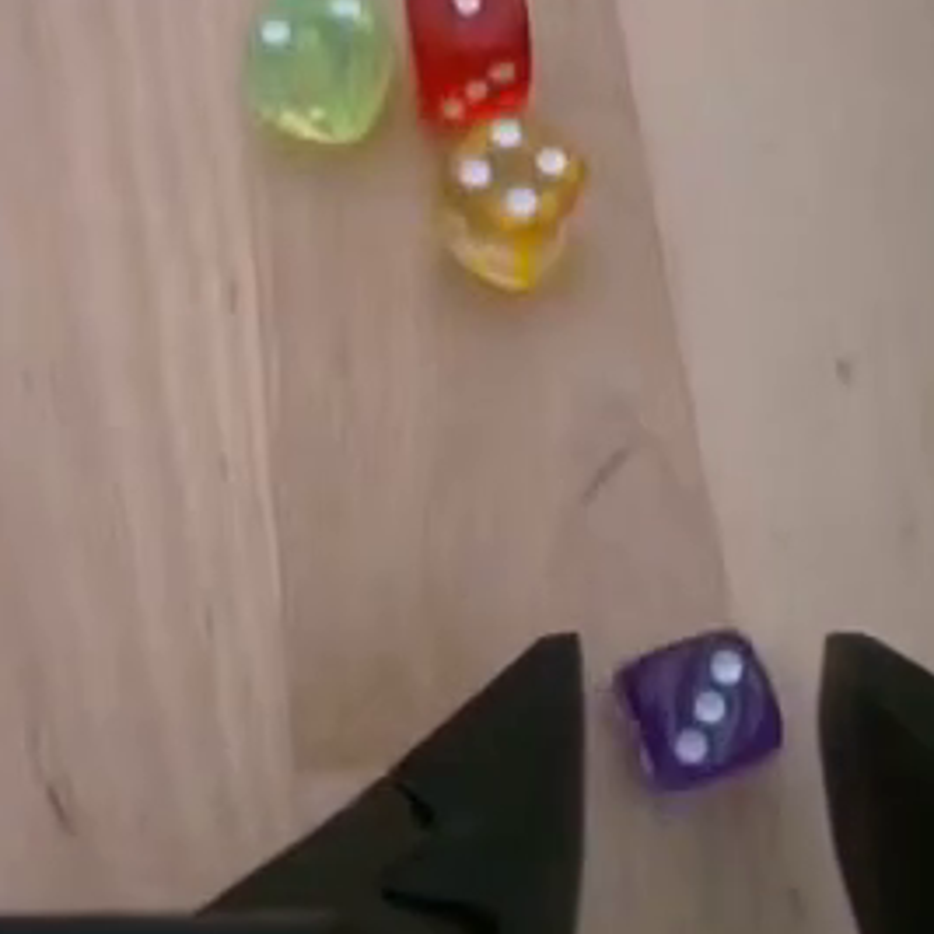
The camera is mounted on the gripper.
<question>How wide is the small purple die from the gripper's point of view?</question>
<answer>Best guess: 0.6 in.</answer>
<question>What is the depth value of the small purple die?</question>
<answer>The camera is 4.5 in from the small purple die.</answer>
